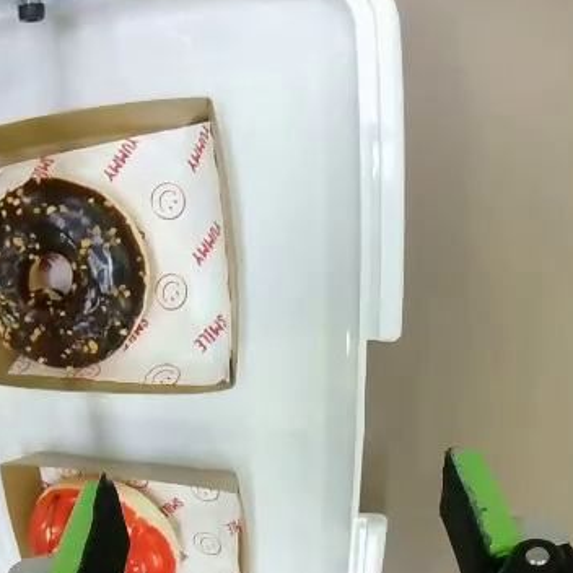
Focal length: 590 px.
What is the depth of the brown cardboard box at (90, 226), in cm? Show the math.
True span ≈ 13.8 cm
Endpoints: (76, 111), (110, 390)
Span in the image = √((110 − 76)² + (390 − 111)²) = 281 px
Depth = focal length × true span ÷ span in the image = 590 × 13.8 ÷ 281 = 29.0 cm
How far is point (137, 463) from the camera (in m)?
0.327
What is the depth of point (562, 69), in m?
0.232
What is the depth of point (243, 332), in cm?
29.3
